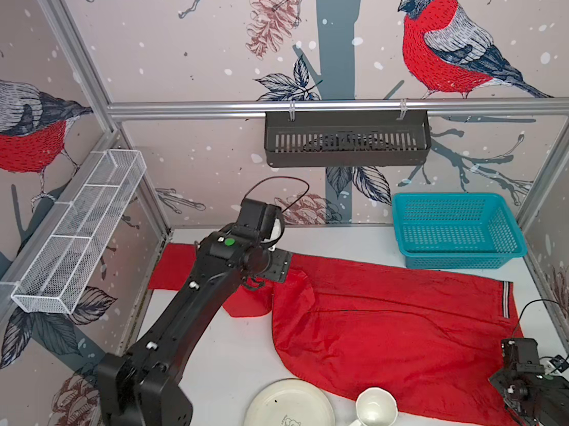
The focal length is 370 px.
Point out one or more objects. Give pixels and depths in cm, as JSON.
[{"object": "teal plastic basket", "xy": [470, 229], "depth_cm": 124.0}, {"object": "cream ceramic mug", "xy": [377, 408], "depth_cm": 81.7}]
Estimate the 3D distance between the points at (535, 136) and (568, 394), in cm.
74.4
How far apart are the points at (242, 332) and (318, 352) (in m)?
0.22
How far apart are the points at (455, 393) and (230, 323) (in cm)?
59.2
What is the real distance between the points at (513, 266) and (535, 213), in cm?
23.3
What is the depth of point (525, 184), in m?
1.17
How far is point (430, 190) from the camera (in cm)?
119.7
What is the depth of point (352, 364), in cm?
92.1
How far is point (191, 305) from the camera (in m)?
0.51
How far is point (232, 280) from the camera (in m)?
0.56
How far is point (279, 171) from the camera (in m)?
1.15
